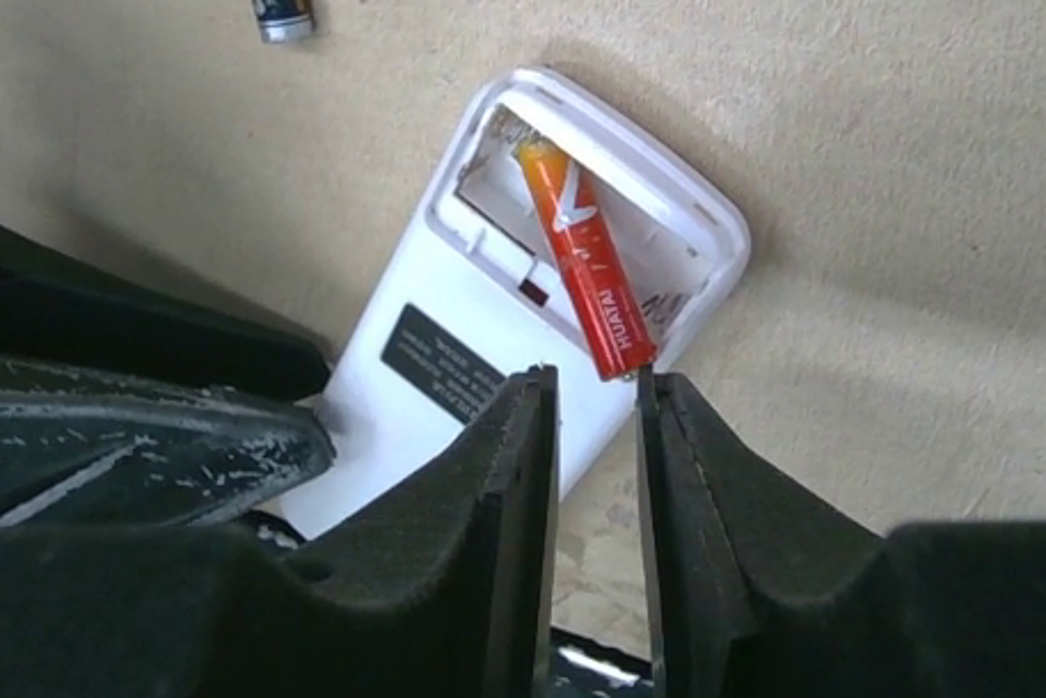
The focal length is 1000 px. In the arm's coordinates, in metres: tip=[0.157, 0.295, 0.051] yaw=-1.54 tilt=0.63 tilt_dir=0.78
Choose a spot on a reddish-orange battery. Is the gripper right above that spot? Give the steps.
Reddish-orange battery: pixel (561, 186)
Where the gripper would land: (660, 322)
Error right in the image ≈ -0.018 m
Error up in the image ≈ 0.023 m
Image right, in the arm's axes = (cos(yaw), sin(yaw)) = (cos(-1.54), sin(-1.54)) = (0.031, -1.000)
Image up, in the arm's axes = (-sin(yaw), cos(yaw)) = (1.000, 0.031)
Move = error right · image right + error up · image up = -0.018 · (0.031, -1.000) + 0.023 · (1.000, 0.031) = (0.022, 0.019) m
Goal = tip + move = (0.157, 0.295) + (0.022, 0.019) = (0.179, 0.314) m
Distance to move = √(0.022² + 0.019²) = 0.029 m
Lined up (within 0.02 m)? 0.029 ≥ 0.02, so no
